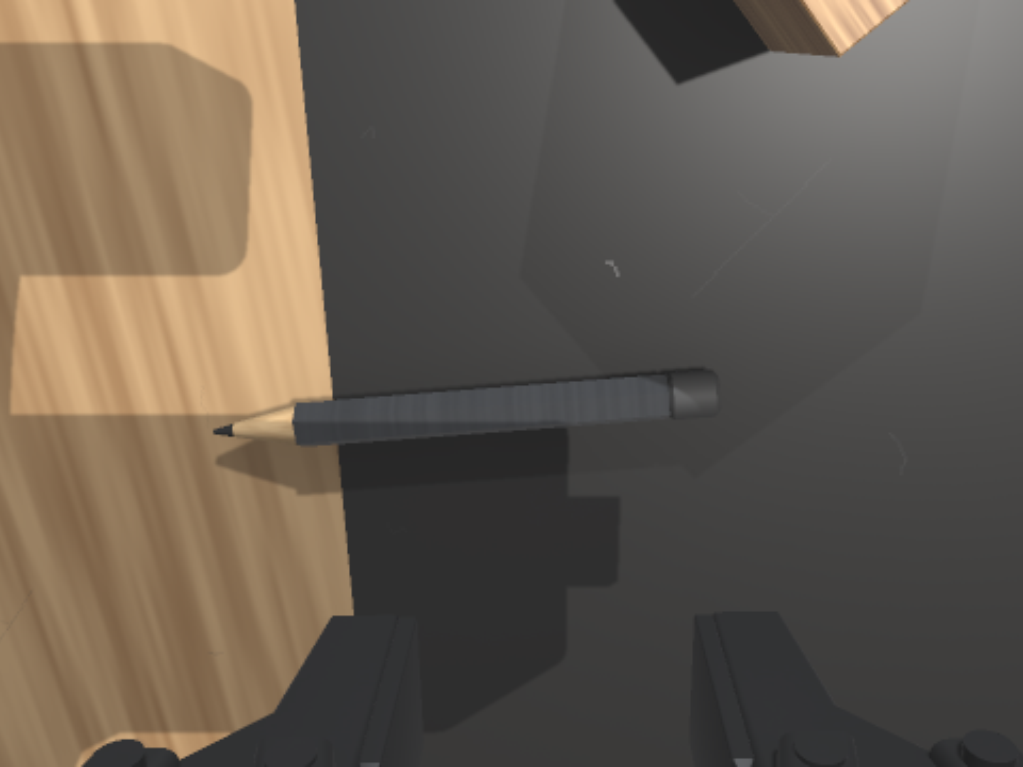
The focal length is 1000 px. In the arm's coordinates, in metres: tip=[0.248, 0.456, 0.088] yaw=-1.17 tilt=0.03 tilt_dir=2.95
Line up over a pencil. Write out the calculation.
Pencil: at (489, 410)
Going straight down, the gripper lands at: (562, 413)
Gap right in the picture ≈ -0.015 m
Gap up in the picture ≈ 0.001 m
Picture right, in the arm's axes = (cos(yaw), sin(yaw)) = (cos(-1.17), sin(-1.17)) = (0.390, -0.921)
Picture up, in the arm's axes = (-sin(yaw), cos(yaw)) = (0.921, 0.390)
Move = gap right · picture right + gap up · picture up = -0.015 · (0.390, -0.921) + 0.001 · (0.921, 0.390) = (-0.005, 0.014) m
Target = tip + move = (0.248, 0.456) + (-0.005, 0.014) = (0.243, 0.470) m
Distance to move = √((-0.005)² + 0.014²) = 0.015 m
Lined up already (within 0.02 m)? 0.015 < 0.02, so yes
